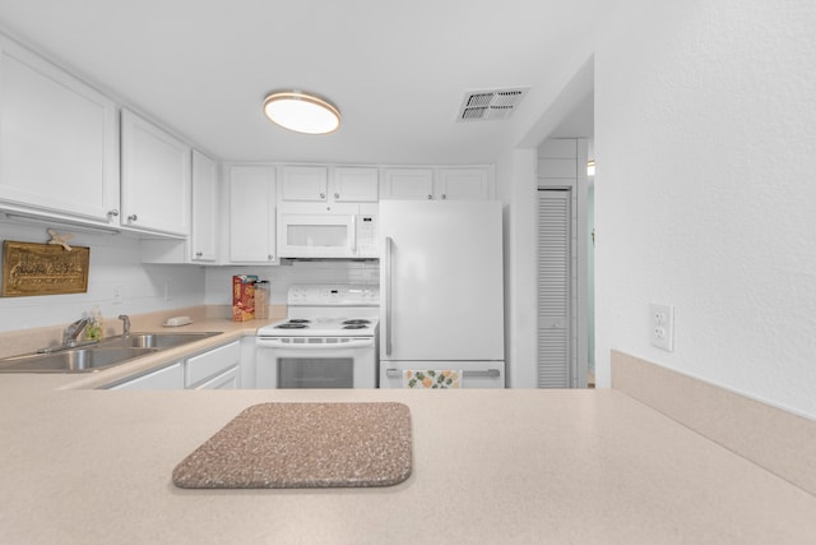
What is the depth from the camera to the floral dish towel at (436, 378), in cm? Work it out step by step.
Opposite edges: (403, 379), (461, 379)
Physical size across the view ≈ 37.5 cm
Apparent size = 461 − 403 = 58 px
Focal length ≈ 320 px
Distance from the camera = focal length × physical size ÷ apparent size = 320 × 37.5 ÷ 58 = 206.9 cm
